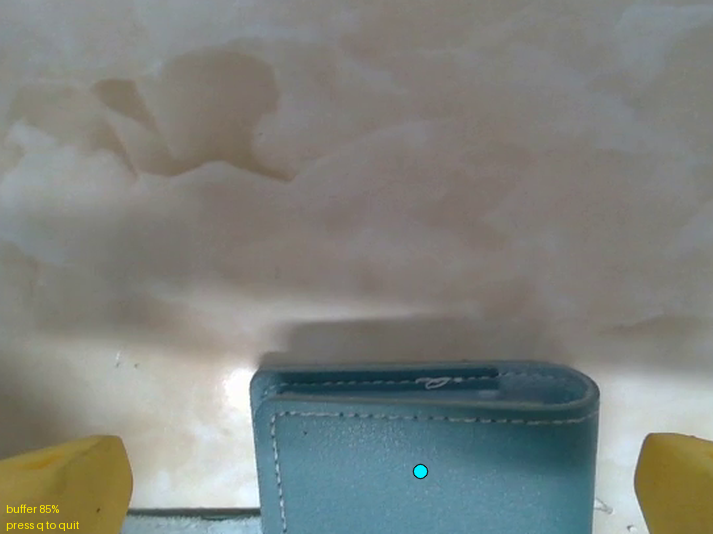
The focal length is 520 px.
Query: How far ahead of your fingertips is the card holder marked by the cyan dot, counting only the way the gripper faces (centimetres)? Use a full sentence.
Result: Counting only the direction the gripper points, the card holder marked by the cyan dot is ahead of the jaw tips by 0.7 cm.
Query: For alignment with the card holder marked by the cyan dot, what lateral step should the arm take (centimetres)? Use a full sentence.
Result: The TCP must translate sideways to align with the card holder marked by the cyan dot, by 0.7 cm right.
